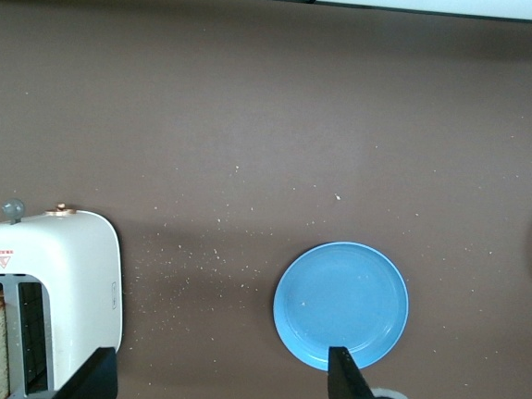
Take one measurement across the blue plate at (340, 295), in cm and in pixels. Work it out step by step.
True span ≈ 19.7 cm
Opposite edges: (274, 306), (408, 306)
Span in the image = 408 − 274 = 134 px
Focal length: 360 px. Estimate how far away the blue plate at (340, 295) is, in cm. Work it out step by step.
Depth = focal length × true span ÷ span in the image = 360 × 19.7 ÷ 134 = 52.9 cm
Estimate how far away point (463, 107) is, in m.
0.518
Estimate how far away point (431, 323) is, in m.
0.553
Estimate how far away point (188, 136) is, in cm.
51.9
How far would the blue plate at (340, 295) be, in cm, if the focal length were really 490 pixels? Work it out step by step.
Depth = focal length × true span ÷ span in the image = 490 × 19.7 ÷ 134 = 72.0 cm
